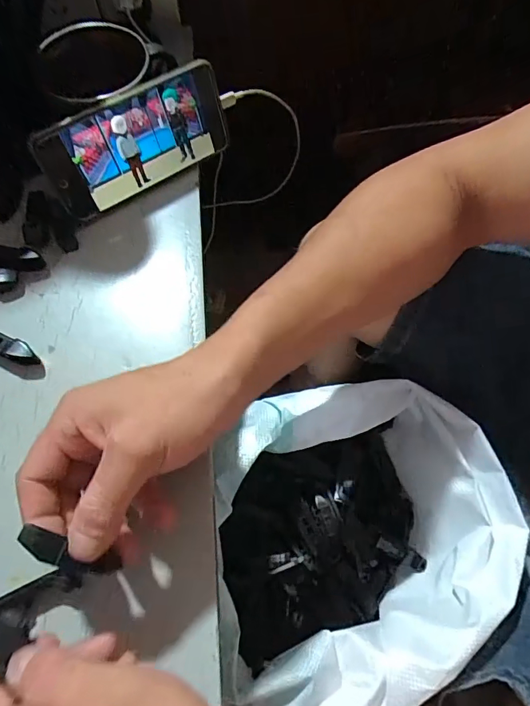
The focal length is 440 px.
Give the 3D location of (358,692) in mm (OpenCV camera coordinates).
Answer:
(73, 264, 344)

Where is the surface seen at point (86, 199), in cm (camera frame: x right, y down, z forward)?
(-15.0, -12.9, 37.1)

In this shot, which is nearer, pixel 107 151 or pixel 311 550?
pixel 107 151

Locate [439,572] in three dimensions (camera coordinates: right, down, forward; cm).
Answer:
(17.5, 22.0, 44.4)

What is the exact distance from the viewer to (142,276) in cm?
37.3

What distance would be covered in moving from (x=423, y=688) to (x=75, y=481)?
303mm

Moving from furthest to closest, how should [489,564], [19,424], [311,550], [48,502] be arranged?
[311,550] → [489,564] → [19,424] → [48,502]

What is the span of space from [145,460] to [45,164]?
0.260 metres

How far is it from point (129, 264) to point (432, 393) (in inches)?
12.09

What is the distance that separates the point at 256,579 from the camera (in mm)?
448

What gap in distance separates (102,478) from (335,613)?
13.41 inches

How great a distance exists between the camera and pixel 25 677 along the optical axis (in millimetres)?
195

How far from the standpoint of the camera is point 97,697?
0.179 metres

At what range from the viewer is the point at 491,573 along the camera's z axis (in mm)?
398

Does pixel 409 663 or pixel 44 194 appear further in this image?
pixel 44 194

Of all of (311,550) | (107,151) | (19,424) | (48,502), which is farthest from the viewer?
(311,550)

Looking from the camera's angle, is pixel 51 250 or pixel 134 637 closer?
pixel 134 637

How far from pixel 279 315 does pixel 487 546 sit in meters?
0.320

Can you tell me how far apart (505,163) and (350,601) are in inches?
16.31

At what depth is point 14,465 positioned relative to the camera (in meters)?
0.307

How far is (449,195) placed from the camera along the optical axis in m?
0.308

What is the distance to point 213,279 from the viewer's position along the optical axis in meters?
0.922

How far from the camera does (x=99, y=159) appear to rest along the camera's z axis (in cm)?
35.9
